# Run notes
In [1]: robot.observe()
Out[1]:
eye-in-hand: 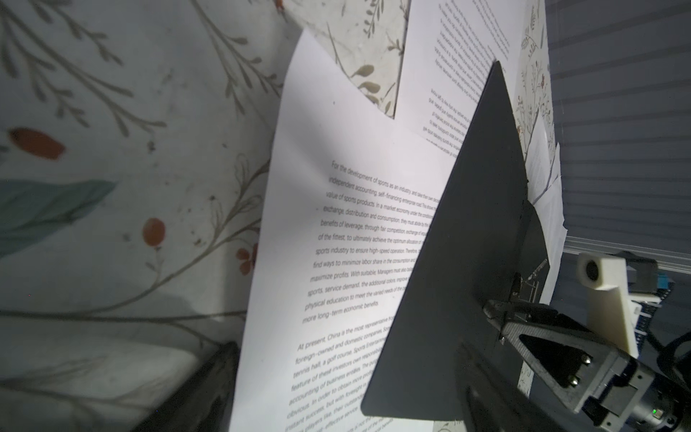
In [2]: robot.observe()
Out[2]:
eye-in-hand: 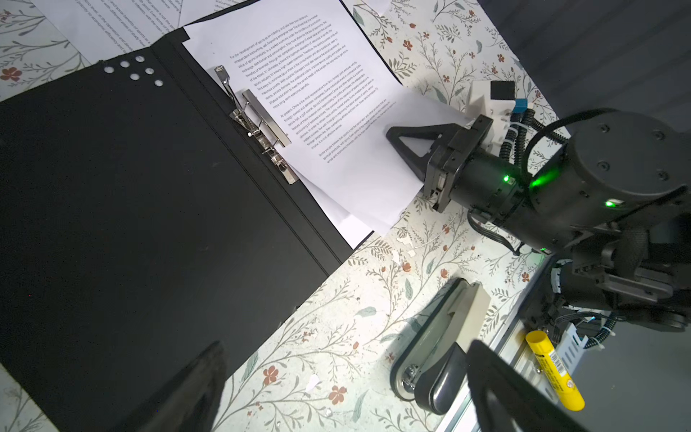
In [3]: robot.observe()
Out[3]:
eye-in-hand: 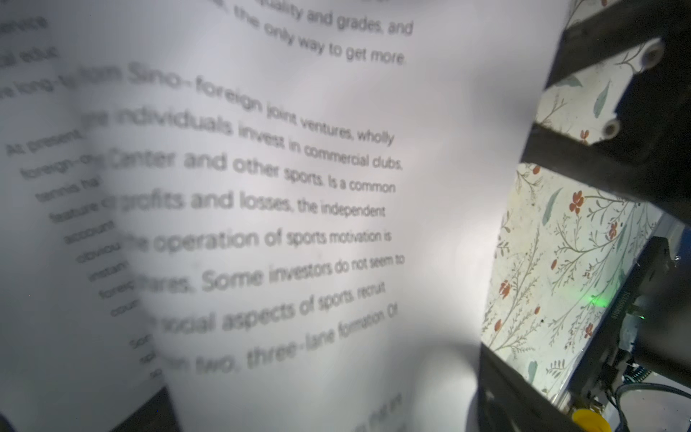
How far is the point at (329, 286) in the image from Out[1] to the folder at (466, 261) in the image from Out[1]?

Approx. 17.6 centimetres

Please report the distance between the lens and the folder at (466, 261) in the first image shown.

Approx. 24.4 centimetres

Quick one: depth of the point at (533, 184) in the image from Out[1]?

Approx. 40.8 centimetres

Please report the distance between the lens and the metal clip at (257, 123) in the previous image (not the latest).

Approx. 28.2 centimetres

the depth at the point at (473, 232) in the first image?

Approx. 24.8 centimetres

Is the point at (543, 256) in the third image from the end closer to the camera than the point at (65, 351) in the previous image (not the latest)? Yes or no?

No

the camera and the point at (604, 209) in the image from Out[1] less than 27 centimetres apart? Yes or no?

No

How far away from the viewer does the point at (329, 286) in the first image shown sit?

Approx. 12.7 centimetres

